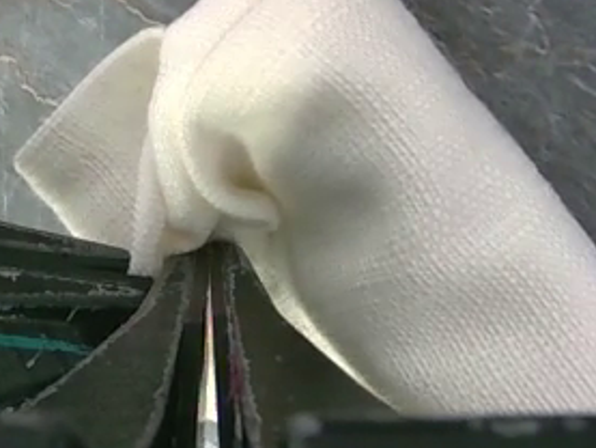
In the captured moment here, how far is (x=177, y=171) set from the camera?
12.0 centimetres

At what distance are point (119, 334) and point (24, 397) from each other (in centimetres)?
2.6

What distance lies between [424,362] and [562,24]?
0.162 feet

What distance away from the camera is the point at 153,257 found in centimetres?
12.9

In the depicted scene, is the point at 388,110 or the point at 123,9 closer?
the point at 388,110

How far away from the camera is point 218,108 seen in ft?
0.370

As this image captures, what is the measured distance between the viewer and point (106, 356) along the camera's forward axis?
0.095 m

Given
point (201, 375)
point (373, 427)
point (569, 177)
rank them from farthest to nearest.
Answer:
1. point (569, 177)
2. point (201, 375)
3. point (373, 427)

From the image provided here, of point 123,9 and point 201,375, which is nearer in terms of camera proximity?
point 201,375

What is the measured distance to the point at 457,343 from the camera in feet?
0.380

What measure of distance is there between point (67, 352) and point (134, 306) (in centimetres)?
1.2

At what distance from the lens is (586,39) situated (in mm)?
114

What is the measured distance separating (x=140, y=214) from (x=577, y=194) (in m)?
0.063

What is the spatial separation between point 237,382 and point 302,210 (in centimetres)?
3.6

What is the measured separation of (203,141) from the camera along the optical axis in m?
0.116

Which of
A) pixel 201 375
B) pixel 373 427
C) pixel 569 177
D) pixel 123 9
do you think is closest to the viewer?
pixel 373 427

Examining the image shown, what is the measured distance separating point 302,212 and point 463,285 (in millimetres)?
24

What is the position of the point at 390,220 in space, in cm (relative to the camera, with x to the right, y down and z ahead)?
(1.2, -0.1, 11.3)

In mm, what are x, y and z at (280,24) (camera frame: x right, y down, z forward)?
(-2, -26, 109)

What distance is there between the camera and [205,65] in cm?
11.2

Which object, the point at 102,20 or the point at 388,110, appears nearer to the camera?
the point at 388,110

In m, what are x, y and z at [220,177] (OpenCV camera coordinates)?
(-0.011, -0.007, 0.120)

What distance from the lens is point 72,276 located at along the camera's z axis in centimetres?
12.0
